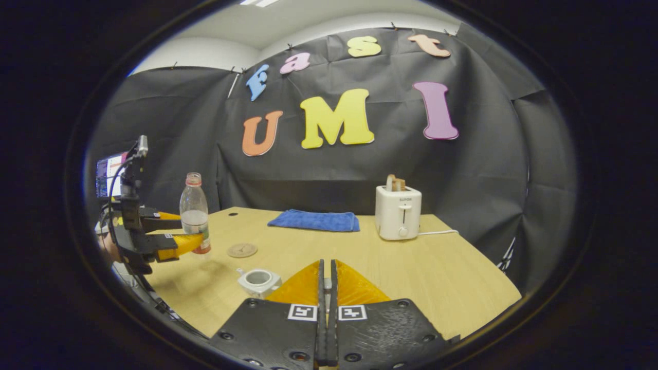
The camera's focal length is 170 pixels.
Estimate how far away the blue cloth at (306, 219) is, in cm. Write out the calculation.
Real size ≈ 35.4 cm
Opposite edges: (275, 218), (358, 222)
Apparent size = √((358 - 275)² + (222 - 218)²) = 83 px
Depth = focal length · real size / apparent size = 170 · 35.4 / 83 = 72.5 cm
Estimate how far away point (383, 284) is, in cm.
28.4
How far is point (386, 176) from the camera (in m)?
0.679
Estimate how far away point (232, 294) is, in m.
0.236
